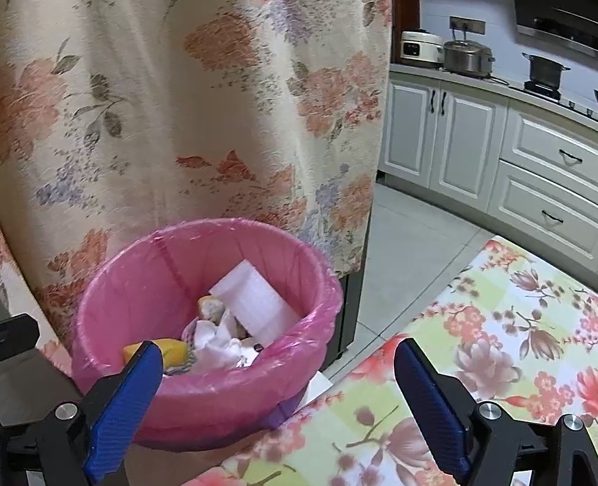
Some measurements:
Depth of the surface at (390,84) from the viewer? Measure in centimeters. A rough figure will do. Roughly 165 centimeters.
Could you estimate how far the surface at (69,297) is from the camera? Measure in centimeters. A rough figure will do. Roughly 27 centimeters.
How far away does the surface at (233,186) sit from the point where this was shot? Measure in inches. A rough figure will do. Roughly 16 inches.
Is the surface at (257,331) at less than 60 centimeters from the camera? Yes.
